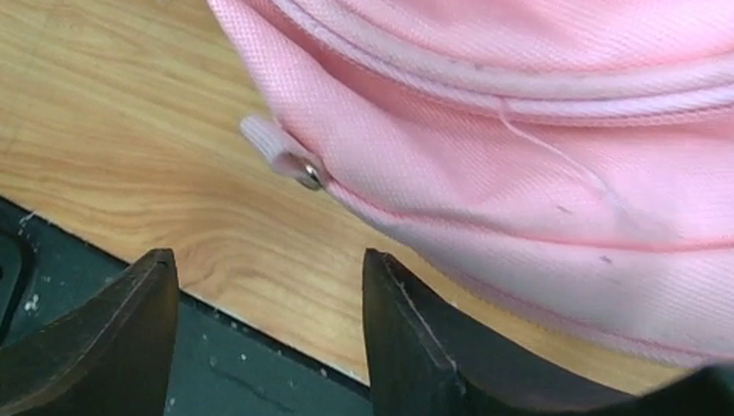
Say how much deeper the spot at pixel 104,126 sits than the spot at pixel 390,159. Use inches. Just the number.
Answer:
5.6
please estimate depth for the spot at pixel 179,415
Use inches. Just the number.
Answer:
9.6
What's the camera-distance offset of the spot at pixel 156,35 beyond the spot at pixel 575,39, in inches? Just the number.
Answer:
5.8
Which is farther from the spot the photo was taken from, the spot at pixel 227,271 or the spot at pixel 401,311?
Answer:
spot at pixel 227,271
